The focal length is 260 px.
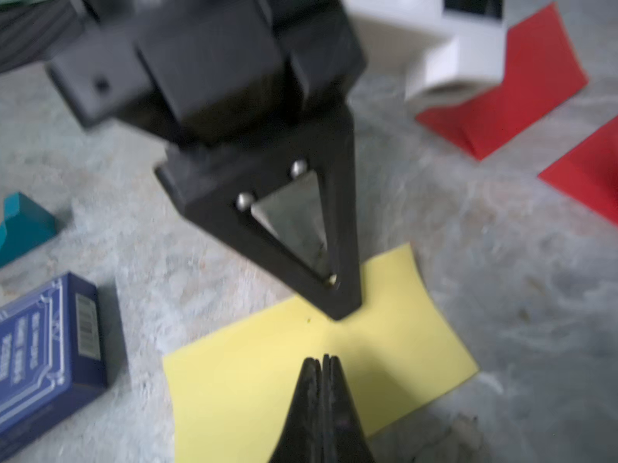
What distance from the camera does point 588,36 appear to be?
216mm

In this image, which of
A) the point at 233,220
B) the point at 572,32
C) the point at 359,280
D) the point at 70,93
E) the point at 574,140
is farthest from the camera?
the point at 572,32

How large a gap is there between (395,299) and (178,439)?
0.339 feet

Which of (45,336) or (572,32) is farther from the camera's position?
(572,32)

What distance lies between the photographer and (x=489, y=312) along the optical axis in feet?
0.360

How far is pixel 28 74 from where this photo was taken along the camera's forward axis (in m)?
0.369

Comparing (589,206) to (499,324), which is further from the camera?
(589,206)

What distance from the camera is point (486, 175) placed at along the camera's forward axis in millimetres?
152

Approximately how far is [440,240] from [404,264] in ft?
0.085

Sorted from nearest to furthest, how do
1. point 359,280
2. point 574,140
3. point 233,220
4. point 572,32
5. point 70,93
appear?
point 70,93, point 233,220, point 359,280, point 574,140, point 572,32

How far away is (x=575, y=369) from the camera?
0.310ft

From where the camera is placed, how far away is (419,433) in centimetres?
9.2

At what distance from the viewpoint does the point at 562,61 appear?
0.175 m

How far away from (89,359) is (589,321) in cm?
21.3

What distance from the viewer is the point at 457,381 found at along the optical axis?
0.324ft

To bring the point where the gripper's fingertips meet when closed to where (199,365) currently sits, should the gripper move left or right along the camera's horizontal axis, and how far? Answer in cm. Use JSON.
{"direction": "left", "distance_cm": 5.0}

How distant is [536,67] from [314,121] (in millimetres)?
188

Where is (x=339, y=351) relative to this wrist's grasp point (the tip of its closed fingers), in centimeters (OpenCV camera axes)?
(0.9, -0.2, 1.4)

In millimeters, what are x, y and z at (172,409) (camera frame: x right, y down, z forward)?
(-57, 70, 113)

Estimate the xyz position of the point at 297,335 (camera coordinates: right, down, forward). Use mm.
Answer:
(-5, 43, 115)

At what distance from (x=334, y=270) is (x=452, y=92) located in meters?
0.091

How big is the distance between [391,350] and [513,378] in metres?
0.045

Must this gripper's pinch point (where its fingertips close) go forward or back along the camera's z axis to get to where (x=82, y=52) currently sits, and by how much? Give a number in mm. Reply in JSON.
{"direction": "back", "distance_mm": 37}

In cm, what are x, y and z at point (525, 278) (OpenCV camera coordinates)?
(9.9, 2.0, 11.6)

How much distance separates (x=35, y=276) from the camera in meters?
0.167

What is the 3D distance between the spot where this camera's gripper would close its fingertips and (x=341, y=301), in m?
0.029

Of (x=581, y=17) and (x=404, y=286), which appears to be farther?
(x=581, y=17)
